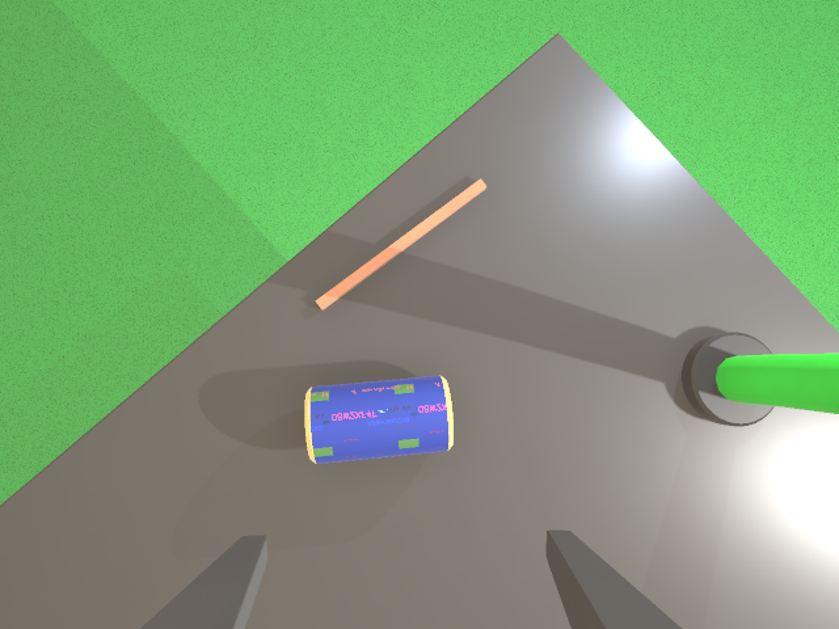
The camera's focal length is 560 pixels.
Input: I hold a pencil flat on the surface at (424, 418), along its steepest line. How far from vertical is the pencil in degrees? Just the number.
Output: 89
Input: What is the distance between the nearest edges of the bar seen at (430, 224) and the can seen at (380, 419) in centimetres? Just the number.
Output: 7.3
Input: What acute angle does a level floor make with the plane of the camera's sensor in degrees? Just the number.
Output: 7
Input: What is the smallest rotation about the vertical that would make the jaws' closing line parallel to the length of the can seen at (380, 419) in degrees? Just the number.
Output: 4
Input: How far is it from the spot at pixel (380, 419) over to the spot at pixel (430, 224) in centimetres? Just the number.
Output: 19.4
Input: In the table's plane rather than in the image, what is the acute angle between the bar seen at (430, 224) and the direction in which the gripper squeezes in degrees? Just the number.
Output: 37
